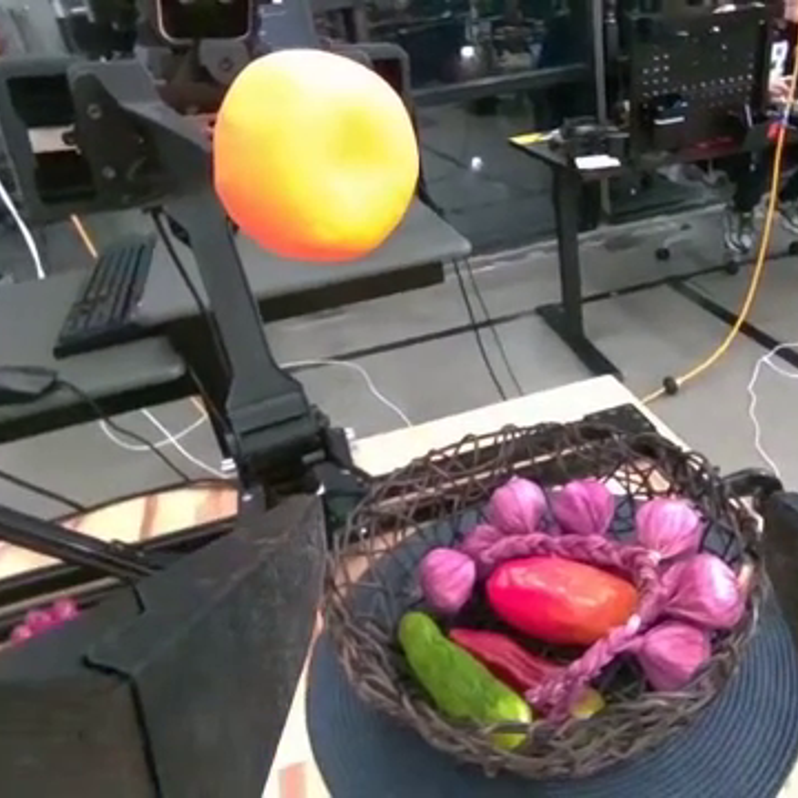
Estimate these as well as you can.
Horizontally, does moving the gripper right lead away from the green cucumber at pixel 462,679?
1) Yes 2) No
1)
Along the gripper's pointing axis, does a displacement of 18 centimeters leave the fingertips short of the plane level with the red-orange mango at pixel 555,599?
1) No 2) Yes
2)
